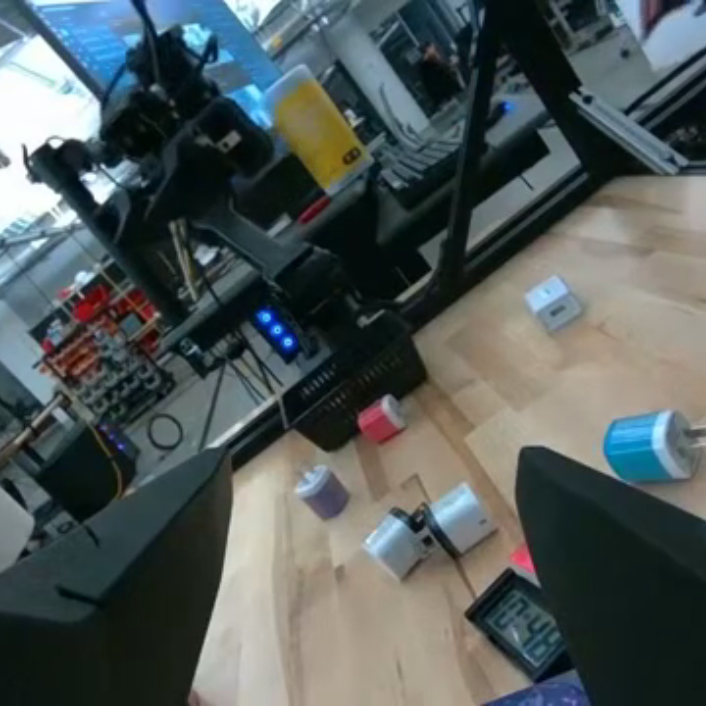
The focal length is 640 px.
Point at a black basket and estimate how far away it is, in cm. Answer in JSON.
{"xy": [373, 369], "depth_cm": 61.3}
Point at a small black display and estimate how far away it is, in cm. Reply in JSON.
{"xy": [506, 614], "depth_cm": 30.5}
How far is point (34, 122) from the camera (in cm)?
378.8
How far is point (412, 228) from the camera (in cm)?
101.7
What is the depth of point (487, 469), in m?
0.435
